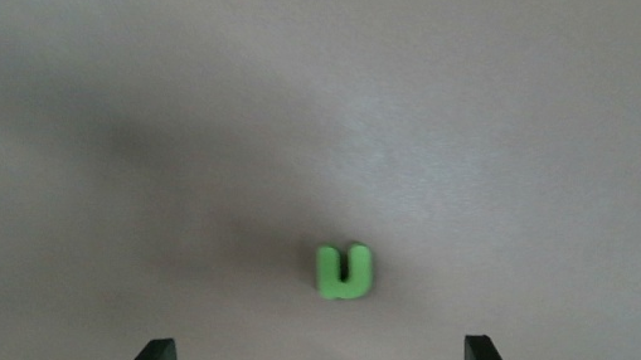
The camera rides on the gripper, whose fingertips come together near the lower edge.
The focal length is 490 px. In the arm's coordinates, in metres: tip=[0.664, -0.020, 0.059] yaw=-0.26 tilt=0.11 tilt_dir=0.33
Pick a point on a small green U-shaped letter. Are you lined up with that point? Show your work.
Small green U-shaped letter: at (333, 286)
Spot straight below the gripper: (317, 291)
Gap right in the picture: about 0.008 m
Gap up in the picture: about 0.002 m
Picture right, in the arm's axes = (cos(yaw), sin(yaw)) = (cos(-0.26), sin(-0.26)) = (0.966, -0.257)
Picture up, in the arm's axes = (-sin(yaw), cos(yaw)) = (0.257, 0.966)
Move = gap right * picture right + gap up * picture up = 0.008 * (0.966, -0.257) + 0.002 * (0.257, 0.966) = (0.008, 0.000) m
Target = tip + move = (0.664, -0.020) + (0.008, 0.000) = (0.672, -0.020) m
Distance to move = sqrt(0.008^2 + 0.000^2) = 0.008 m
Lined up (within 0.02 m)? 0.008 < 0.02, so yes
